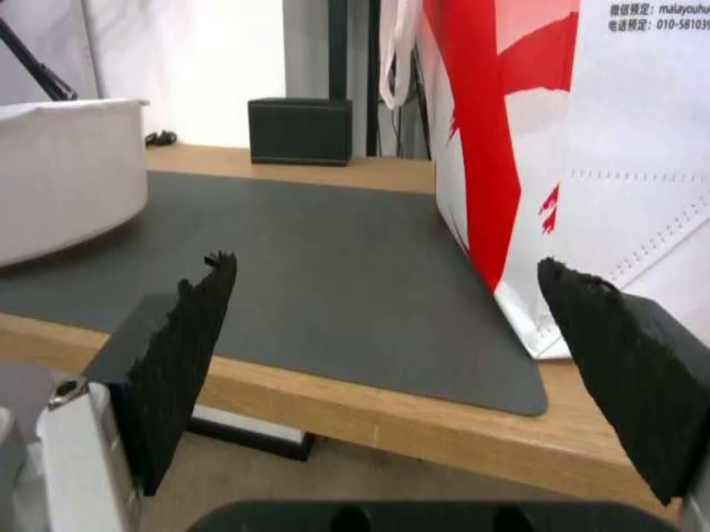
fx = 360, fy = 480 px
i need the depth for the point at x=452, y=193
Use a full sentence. Measured from the camera, the point at x=452, y=193 is 12.1 inches away.
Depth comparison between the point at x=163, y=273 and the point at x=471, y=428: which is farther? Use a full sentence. Looking at the point at x=163, y=273 and the point at x=471, y=428, the one further back is the point at x=163, y=273.
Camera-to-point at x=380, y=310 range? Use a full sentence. Relative to the camera, the point at x=380, y=310 sits at a depth of 11.9 inches.
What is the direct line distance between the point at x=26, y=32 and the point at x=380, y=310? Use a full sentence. Going straight from the point at x=26, y=32 to the point at x=380, y=310 covers 46.8 inches.
